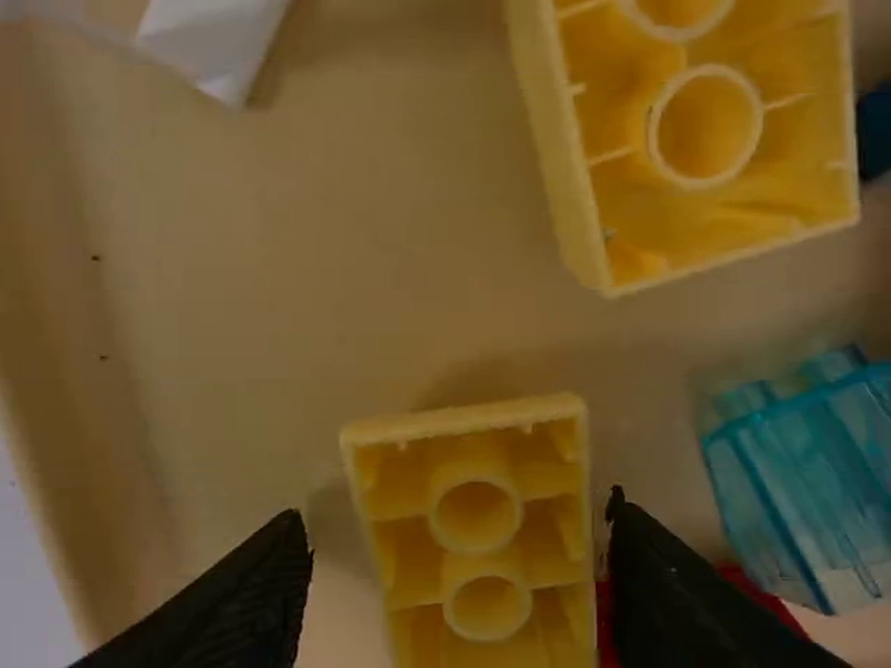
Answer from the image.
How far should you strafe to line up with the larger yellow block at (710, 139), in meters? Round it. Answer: 0.03 m right
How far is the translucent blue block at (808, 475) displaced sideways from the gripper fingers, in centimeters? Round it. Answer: 6 cm right
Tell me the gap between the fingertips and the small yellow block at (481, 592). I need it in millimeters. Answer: 15 mm
